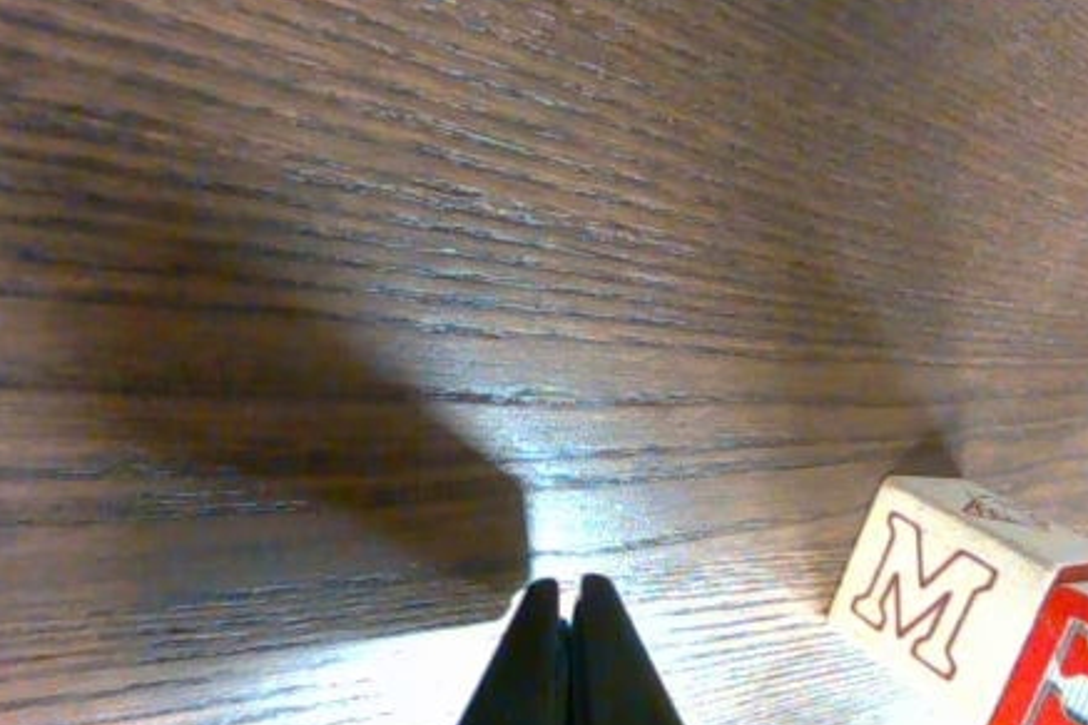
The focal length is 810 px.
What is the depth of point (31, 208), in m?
0.060
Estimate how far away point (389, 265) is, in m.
0.078
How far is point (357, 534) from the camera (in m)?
0.085
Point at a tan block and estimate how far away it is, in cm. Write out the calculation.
Pixel: (959, 564)
Edges: (922, 689), (1014, 504)
Apparent size = √((1014 - 922)² + (689 - 504)²) = 207 px
Real size ≈ 3.6 cm
Depth = focal length × real size / apparent size = 810 × 3.6 / 207 = 14.1 cm
